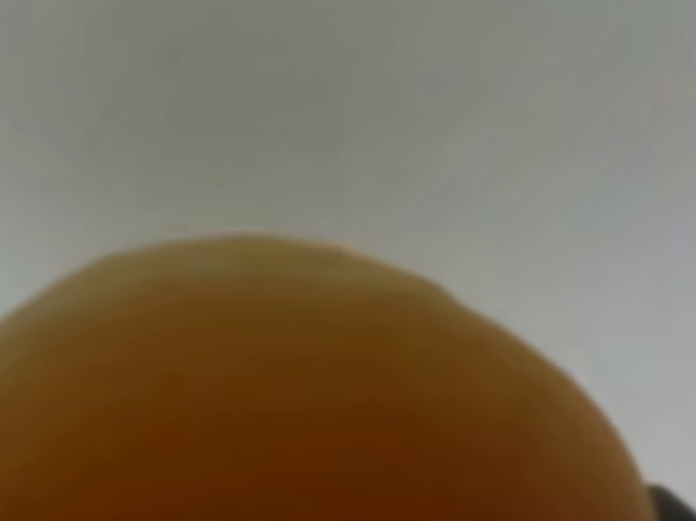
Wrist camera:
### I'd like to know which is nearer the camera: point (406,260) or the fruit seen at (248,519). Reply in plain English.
It's the fruit seen at (248,519).

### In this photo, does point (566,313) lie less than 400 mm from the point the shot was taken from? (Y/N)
Y

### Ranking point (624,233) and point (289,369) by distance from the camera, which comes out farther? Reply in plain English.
Point (624,233) is more distant.

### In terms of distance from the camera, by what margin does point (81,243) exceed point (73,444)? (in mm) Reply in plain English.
Just about 87 mm.

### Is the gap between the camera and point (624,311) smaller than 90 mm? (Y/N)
N

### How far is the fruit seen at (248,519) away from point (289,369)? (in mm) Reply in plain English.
Somewhere around 13 mm.

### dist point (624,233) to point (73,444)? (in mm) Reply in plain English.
roughly 115 mm

